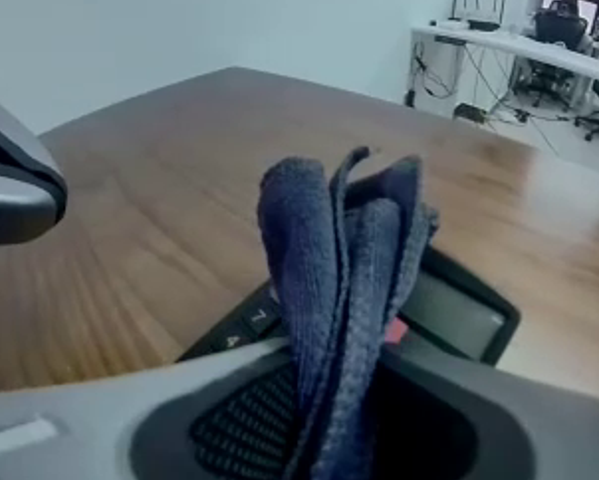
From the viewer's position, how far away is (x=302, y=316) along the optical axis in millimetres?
103

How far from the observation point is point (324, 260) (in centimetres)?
10.5

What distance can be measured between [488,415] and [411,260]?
0.205 feet

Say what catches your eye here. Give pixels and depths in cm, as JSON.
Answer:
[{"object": "folded dark-blue cloth", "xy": [342, 262], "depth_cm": 10.5}]

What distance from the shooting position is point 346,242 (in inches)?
4.24

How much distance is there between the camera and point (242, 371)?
0.08 meters

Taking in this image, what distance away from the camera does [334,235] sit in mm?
108

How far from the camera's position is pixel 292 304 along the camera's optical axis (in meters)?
0.10

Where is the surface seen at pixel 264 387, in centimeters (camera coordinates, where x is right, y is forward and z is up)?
(-1.0, 8.2, -4.1)

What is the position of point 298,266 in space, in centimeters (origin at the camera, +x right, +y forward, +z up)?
(0.0, 10.7, -0.9)

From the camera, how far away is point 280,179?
116 mm

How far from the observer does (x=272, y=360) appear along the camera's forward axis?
0.09 metres
